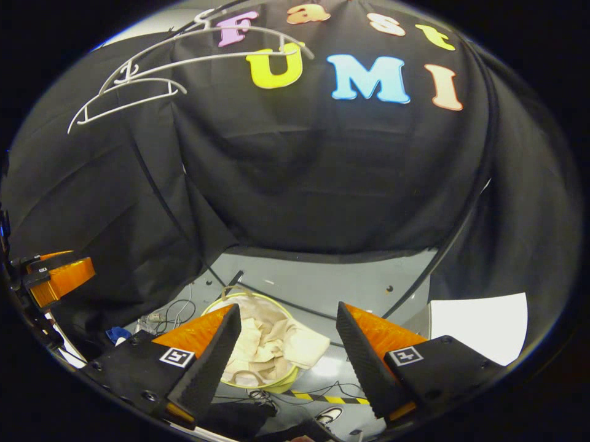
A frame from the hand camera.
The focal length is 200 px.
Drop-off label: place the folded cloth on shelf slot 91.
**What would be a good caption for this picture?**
A gripper's view of a black-draped workspace with bright letters above and a container of pale cloth below.

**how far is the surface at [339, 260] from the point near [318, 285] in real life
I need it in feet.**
0.8 ft.

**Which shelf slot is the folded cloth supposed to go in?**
The label says it goes in shelf slot 91.

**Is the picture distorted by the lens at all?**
Yes, it has a strong fisheye look, with curved edges and dark corners.

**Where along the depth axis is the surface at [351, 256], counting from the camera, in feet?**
4.5 ft.

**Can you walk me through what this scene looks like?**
A wide, fisheye view shows a space draped in black fabric, with colourful letters fixed to the cloth at the top and white wire hangers at the upper left. Black and orange gripper fingers reach in from the bottom, over a round container filled with cream and beige cloth. A white panel stands at the right, and cables and a pair of shoes are visible lower down.

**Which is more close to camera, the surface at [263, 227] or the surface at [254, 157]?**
The surface at [254, 157].

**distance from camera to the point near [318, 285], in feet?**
4.3 ft.

